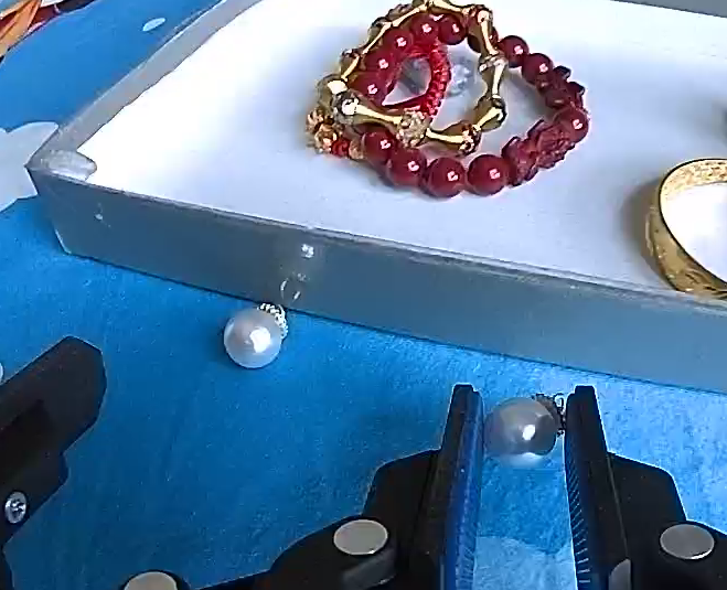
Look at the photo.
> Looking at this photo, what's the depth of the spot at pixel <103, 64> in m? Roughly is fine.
0.30 m.
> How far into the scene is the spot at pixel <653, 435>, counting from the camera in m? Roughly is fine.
0.13 m.
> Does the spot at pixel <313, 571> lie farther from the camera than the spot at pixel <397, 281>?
No.
